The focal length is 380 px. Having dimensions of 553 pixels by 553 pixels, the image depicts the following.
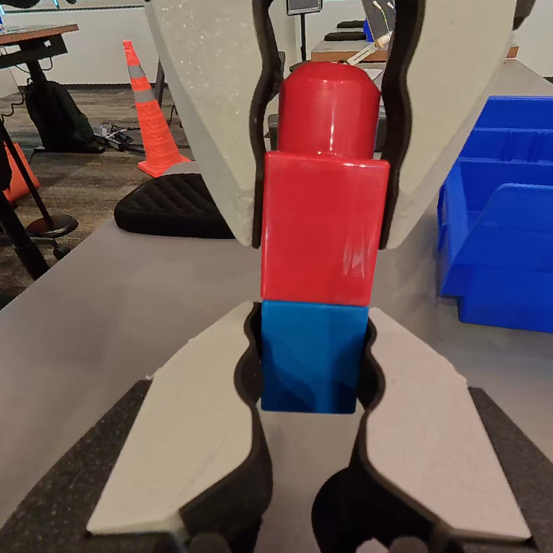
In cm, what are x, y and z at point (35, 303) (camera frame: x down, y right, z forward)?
(2.7, -19.5, 33.0)

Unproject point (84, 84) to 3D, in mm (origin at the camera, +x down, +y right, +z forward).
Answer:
(-2218, -2292, 5334)

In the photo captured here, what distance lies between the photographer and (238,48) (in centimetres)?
9.4

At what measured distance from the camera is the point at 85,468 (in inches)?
2.68

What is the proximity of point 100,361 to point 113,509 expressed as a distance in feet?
0.74

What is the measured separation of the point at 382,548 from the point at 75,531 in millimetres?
140

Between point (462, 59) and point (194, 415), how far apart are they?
99mm

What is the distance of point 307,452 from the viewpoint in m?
0.19

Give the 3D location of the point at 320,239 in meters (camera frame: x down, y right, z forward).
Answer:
(-0.008, 0.012, 0.104)

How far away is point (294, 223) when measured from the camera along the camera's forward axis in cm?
10.3

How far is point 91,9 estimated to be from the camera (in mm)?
4849

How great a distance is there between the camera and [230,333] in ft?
0.36

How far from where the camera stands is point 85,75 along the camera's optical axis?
5.20 meters

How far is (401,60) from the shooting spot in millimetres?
97

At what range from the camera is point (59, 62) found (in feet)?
16.96
